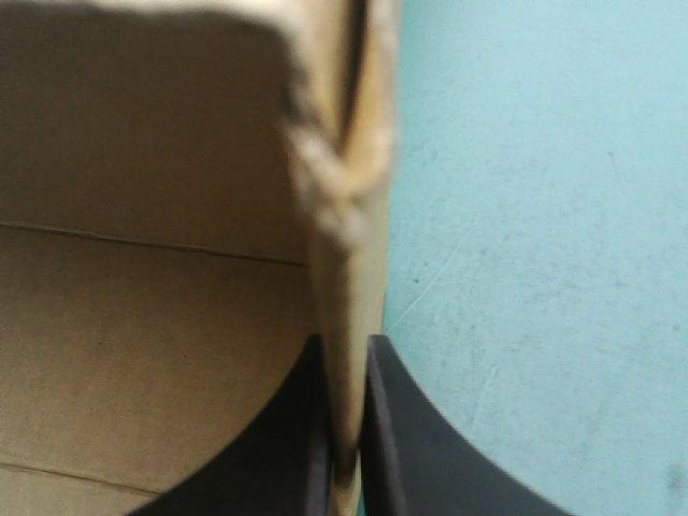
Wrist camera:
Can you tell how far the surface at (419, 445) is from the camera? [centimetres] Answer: 7.6 centimetres
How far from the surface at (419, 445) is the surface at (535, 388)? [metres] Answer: 0.156 metres
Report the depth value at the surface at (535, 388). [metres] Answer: 0.214 metres
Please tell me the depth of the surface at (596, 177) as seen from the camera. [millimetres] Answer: 258 millimetres
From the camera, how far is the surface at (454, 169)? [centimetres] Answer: 26.5 centimetres
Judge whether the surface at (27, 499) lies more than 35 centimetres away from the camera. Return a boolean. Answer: false
